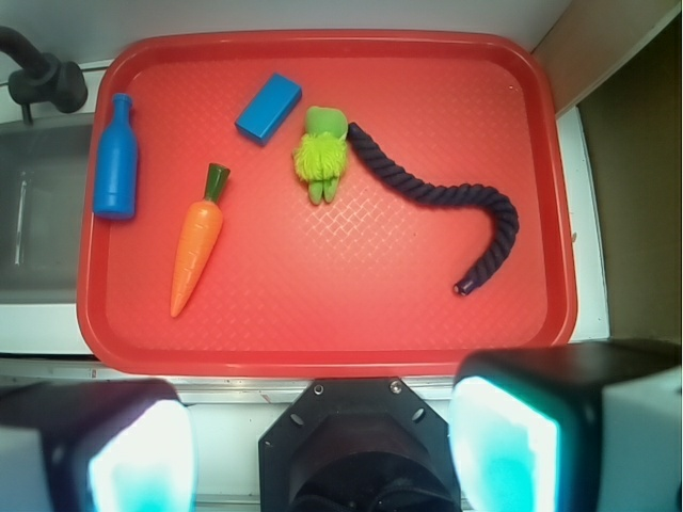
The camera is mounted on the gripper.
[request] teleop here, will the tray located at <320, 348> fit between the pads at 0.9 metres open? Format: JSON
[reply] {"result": true}
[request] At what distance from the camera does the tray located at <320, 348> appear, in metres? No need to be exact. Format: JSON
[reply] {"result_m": 0.30}
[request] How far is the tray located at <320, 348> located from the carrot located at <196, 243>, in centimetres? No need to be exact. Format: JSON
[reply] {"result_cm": 14}
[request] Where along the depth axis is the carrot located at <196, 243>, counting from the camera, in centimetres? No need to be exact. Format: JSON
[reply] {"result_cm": 29}
